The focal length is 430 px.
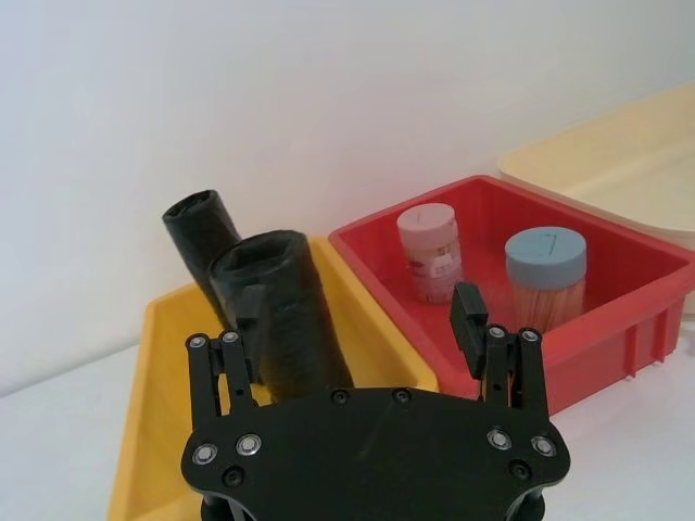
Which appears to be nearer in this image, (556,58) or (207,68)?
(207,68)

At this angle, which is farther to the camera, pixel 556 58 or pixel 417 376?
pixel 556 58

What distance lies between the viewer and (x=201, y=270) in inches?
11.81

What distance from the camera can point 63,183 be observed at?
395 mm

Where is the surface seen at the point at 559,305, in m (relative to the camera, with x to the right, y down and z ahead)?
(0.141, 0.035, 0.285)

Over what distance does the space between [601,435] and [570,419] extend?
0.058ft

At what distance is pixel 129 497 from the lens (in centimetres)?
20.5

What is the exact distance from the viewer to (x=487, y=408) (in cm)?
11.4

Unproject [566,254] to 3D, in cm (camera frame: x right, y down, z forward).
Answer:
(14.0, 0.0, 27.4)

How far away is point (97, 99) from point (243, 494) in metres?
0.399

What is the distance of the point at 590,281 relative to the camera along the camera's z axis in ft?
1.083

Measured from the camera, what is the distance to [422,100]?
0.478 m

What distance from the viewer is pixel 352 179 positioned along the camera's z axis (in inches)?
19.02

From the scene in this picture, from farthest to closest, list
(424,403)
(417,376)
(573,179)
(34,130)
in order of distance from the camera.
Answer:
(573,179), (34,130), (417,376), (424,403)

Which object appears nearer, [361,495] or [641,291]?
[361,495]

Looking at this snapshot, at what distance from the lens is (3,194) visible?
1.256ft

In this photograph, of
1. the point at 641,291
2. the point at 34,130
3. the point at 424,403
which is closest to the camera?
the point at 424,403

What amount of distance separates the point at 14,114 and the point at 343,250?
30.9 centimetres

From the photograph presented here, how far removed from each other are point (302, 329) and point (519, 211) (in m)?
0.282

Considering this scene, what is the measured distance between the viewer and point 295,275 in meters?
0.178

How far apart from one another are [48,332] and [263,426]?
427mm

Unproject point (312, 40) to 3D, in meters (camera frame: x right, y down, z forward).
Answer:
(-0.037, -0.210, 0.418)

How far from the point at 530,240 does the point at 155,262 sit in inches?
14.08
